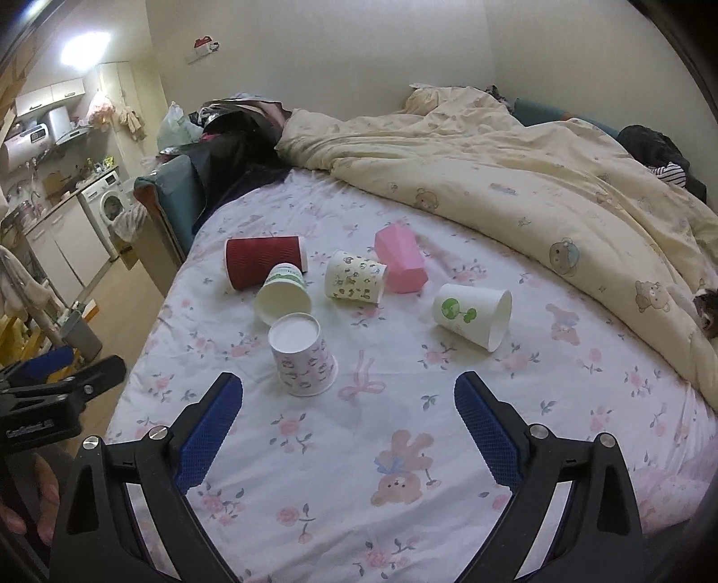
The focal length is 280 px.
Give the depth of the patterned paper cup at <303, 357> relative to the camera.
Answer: About 10.0 inches
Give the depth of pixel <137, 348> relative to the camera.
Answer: About 42.0 inches
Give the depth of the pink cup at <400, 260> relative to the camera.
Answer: About 14.5 inches
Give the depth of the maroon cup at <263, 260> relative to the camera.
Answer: About 16.1 inches
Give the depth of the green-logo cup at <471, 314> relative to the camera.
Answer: About 10.7 inches
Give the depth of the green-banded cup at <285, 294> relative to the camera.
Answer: About 13.4 inches
